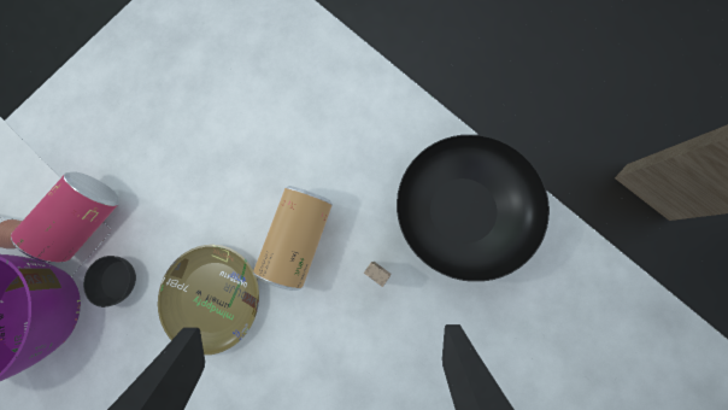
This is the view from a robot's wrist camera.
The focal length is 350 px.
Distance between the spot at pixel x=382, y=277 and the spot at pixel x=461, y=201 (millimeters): 152
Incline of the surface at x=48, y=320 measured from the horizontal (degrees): 83
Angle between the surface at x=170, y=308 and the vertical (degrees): 63
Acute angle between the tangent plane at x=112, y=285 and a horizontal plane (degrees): 0
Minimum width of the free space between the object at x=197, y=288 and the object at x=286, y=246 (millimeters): 12
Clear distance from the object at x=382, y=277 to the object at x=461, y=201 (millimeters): 40
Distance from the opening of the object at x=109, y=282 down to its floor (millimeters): 21
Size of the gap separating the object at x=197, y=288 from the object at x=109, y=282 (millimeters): 38
